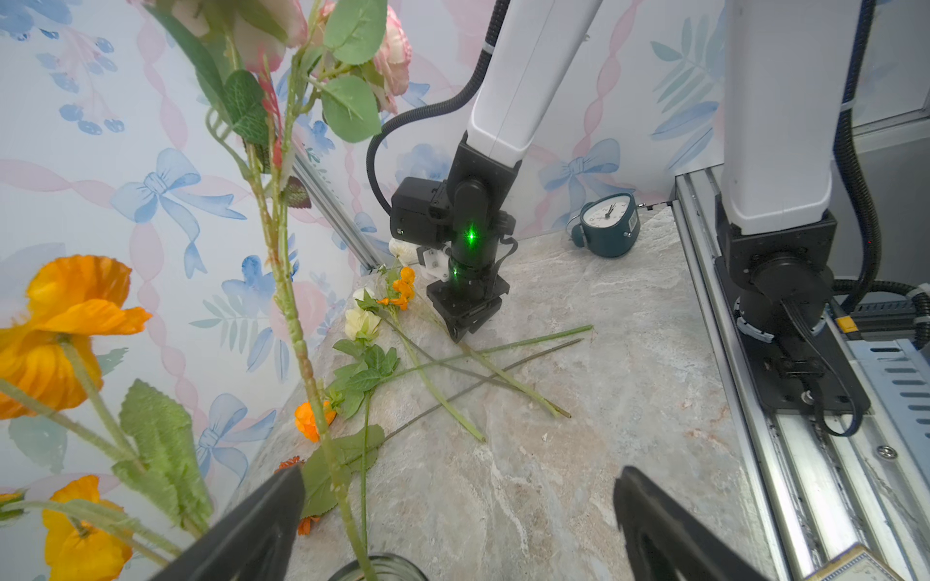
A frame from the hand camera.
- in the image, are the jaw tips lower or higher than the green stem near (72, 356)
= lower
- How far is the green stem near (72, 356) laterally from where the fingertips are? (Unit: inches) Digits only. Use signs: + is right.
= -6.9
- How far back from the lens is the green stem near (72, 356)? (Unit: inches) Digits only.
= 5.8
